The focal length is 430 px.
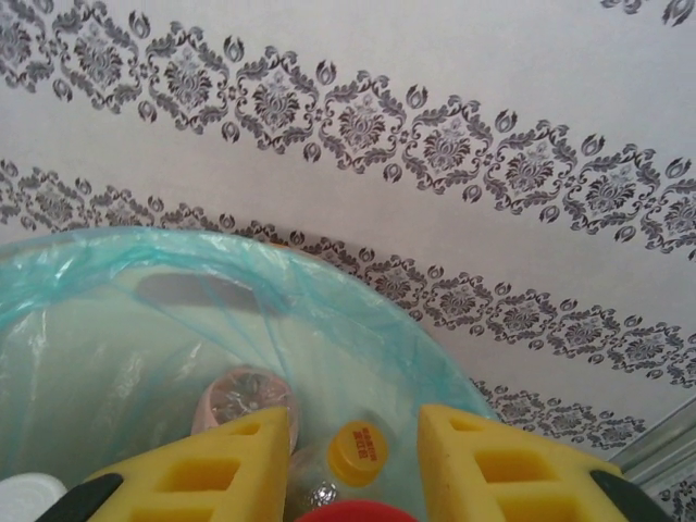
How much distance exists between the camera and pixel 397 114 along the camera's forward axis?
28.0cm

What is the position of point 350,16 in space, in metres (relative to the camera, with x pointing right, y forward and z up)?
(0.001, 0.247, 0.145)

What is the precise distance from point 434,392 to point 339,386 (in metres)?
0.07

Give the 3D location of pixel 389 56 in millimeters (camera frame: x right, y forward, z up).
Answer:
(25, 258, 127)

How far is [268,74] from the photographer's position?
27.4 centimetres

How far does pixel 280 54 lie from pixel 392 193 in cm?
12.0

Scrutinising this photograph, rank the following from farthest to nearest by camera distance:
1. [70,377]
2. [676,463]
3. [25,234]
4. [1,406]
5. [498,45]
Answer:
[676,463] → [25,234] → [498,45] → [70,377] → [1,406]

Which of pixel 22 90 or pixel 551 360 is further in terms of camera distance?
pixel 551 360

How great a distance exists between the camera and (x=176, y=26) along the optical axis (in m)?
0.26

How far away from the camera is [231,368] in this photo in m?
0.27

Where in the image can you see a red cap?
(348, 512)

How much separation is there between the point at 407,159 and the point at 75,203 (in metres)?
0.28

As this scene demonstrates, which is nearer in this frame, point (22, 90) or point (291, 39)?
point (291, 39)

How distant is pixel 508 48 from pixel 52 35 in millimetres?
286

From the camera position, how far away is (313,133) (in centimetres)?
29.5

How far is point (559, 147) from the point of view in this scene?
0.922 feet

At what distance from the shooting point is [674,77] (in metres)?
0.25

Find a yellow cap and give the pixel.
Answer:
(359,451)

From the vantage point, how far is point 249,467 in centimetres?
6.6
